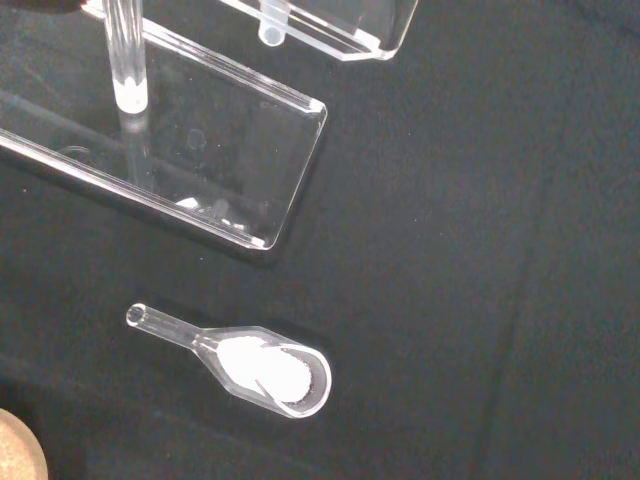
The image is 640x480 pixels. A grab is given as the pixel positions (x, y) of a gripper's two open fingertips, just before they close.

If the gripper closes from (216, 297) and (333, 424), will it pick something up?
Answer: Yes

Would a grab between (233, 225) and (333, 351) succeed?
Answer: No

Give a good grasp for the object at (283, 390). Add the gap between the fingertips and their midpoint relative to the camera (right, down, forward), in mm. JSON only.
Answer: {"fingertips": [[210, 303], [323, 427]], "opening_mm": 86, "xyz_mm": [-29, 64, 314]}

